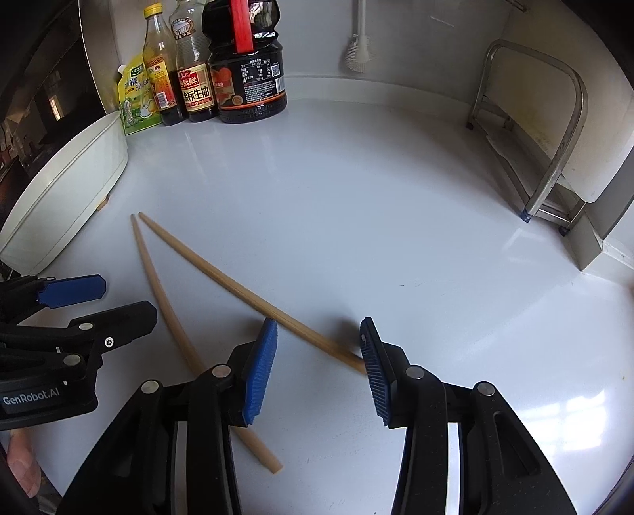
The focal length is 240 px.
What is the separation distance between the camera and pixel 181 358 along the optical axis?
0.390ft

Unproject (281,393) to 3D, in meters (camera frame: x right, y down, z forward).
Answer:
(-0.018, 0.062, 0.111)

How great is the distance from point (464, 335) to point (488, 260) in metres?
0.068

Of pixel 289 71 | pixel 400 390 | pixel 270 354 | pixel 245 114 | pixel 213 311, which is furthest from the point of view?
pixel 289 71

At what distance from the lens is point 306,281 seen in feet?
0.477

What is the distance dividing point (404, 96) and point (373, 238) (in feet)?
0.936

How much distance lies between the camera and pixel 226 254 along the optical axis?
15.7 cm

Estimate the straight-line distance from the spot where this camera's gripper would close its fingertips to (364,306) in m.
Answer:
0.030

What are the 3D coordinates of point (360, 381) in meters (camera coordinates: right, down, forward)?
(0.021, 0.056, 0.114)

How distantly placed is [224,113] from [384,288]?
309 mm

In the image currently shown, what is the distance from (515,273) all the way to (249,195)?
0.735 ft

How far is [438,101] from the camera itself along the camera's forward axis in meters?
0.273

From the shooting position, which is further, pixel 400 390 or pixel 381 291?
pixel 381 291

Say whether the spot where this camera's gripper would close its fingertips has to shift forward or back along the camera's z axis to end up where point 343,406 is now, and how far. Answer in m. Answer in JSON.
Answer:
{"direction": "back", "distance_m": 0.022}

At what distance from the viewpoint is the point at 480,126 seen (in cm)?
24.9

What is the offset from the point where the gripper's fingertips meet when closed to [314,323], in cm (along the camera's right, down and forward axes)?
(-0.3, -0.7, 0.2)

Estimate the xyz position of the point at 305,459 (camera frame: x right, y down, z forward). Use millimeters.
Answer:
(-6, 92, 92)

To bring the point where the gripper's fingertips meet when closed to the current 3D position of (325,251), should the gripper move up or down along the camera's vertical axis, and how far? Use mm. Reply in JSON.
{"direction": "up", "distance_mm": 49}

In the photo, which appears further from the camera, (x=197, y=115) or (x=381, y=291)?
(x=197, y=115)

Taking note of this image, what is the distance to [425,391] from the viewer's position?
6.6cm

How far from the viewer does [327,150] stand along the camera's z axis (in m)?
0.225

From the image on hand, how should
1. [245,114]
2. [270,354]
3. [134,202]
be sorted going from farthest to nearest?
[245,114], [134,202], [270,354]

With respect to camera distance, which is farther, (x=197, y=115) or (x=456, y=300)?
(x=197, y=115)

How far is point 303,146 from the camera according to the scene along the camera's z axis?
23.0cm

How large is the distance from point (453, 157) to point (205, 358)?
30.1 cm

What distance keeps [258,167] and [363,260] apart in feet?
0.453

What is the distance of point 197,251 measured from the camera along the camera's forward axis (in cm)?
15.9
